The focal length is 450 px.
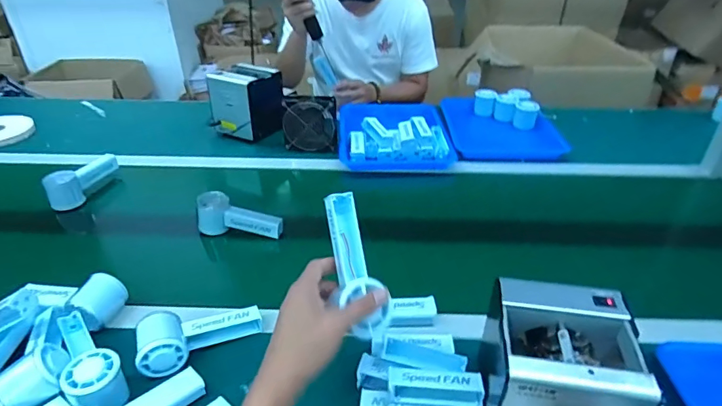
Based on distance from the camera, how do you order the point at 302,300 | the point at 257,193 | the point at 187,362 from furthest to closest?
1. the point at 257,193
2. the point at 187,362
3. the point at 302,300

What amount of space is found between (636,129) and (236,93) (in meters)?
1.033

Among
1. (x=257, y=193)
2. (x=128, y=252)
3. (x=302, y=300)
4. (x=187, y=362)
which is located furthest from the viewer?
(x=257, y=193)

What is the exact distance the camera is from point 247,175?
1146mm

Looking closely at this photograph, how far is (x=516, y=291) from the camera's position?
1.555 ft

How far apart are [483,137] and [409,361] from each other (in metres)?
0.843

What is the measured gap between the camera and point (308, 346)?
405 mm

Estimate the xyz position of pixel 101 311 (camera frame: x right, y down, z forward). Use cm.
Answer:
(-34.8, 14.5, 60.6)

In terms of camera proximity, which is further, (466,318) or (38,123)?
(38,123)

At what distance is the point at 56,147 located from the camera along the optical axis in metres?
1.106

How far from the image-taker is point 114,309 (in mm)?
618

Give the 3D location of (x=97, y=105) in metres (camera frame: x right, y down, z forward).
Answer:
(-0.740, -0.274, 1.273)

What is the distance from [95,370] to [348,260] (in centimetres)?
30.3

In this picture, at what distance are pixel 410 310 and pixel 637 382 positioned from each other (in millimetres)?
286

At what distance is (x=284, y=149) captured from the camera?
3.450 feet

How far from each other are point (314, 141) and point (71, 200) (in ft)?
1.635

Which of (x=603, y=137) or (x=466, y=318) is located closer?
(x=466, y=318)

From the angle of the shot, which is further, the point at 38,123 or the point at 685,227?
the point at 38,123

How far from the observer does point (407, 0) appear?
1310mm

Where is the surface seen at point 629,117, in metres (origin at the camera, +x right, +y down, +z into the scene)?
(0.723, -0.230, 1.220)

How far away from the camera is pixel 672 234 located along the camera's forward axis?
107.1cm

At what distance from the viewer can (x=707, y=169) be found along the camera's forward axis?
0.985 meters

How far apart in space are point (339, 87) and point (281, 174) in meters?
0.293
